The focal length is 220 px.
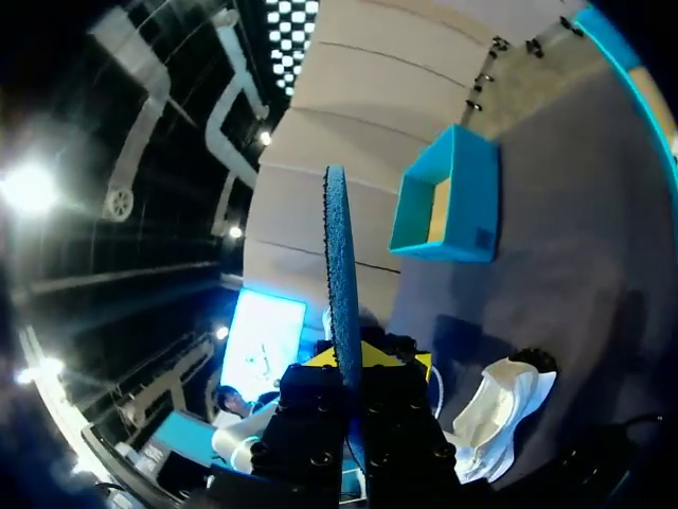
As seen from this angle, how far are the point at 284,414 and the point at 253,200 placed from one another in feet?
6.693

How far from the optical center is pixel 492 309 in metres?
0.392

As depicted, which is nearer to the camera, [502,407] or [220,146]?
[502,407]

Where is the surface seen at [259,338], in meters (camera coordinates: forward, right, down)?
(1.747, -0.836, 0.682)

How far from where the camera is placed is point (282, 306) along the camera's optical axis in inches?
74.29

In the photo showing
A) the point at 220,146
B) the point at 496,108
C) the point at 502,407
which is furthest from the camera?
the point at 220,146

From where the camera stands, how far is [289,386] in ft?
0.234

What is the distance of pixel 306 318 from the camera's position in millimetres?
2121

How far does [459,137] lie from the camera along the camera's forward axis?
0.408 m

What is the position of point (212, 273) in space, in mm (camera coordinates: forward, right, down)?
(4487, -3339, 286)

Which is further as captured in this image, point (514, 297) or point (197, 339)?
point (197, 339)

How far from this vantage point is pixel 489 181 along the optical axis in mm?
418

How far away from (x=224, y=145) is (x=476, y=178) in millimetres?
4890

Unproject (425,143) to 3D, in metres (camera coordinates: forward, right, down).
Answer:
(2.026, 0.743, -1.227)

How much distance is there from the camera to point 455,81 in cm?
156.7

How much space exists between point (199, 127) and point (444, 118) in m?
3.889

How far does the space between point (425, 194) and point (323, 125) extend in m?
1.605

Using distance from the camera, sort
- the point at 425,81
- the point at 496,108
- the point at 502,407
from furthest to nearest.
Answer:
the point at 425,81
the point at 496,108
the point at 502,407

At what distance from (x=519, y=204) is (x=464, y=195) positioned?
0.408 ft

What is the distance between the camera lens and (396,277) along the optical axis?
206.3cm

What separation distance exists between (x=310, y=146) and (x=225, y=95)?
3.124m

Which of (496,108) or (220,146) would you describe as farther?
(220,146)

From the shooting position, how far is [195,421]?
1632 mm
